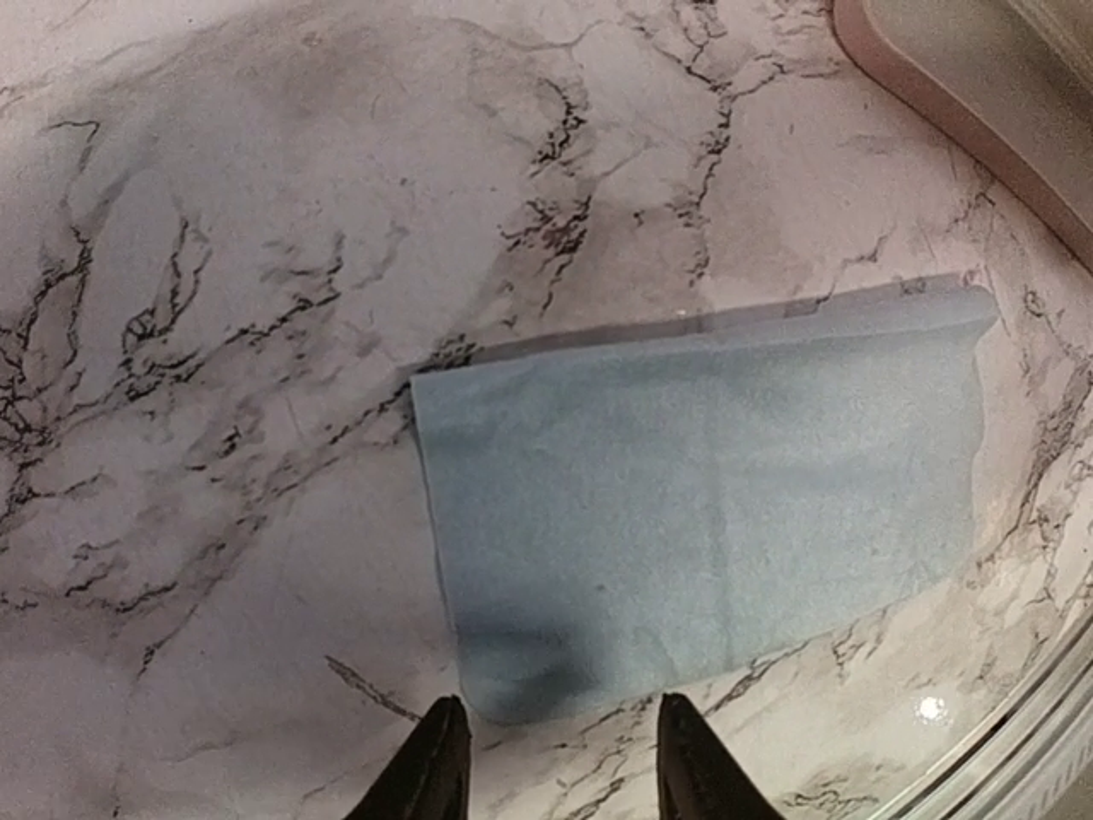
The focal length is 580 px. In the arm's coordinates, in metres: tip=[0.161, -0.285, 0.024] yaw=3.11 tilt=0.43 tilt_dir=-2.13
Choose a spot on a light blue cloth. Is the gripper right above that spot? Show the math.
Light blue cloth: pixel (666, 511)
Where the gripper would land: (544, 679)
Offset right in the image: about 0.025 m
Offset up in the image: about 0.034 m
Image right, in the arm's axes = (cos(yaw), sin(yaw)) = (cos(3.11), sin(3.11)) = (-1.000, 0.032)
Image up, in the arm's axes = (-sin(yaw), cos(yaw)) = (-0.032, -1.000)
Move = offset right * image right + offset up * image up = 0.025 * (-1.000, 0.032) + 0.034 * (-0.032, -1.000) = (-0.026, -0.033) m
Target = tip + move = (0.161, -0.285) + (-0.026, -0.033) = (0.135, -0.318) m
Distance to move = sqrt((-0.026)^2 + (-0.033)^2) = 0.042 m
Lined up (within 0.02 m)? 0.042 >= 0.02, so no
